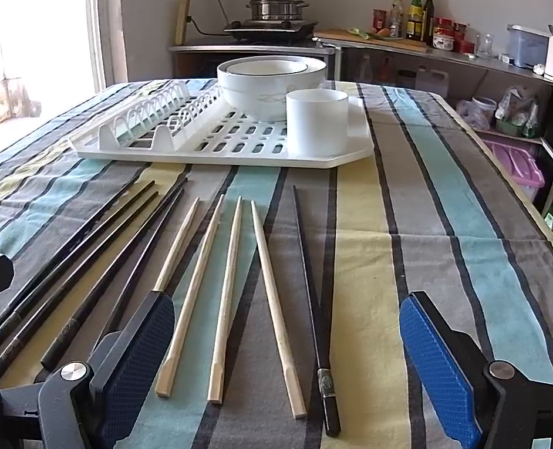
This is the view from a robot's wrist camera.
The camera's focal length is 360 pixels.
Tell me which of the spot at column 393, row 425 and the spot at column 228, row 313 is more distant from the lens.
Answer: the spot at column 228, row 313
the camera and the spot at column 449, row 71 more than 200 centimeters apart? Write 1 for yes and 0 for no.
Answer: 0
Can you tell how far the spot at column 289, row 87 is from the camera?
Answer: 38.2 centimeters
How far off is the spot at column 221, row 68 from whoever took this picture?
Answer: 42.3 centimeters
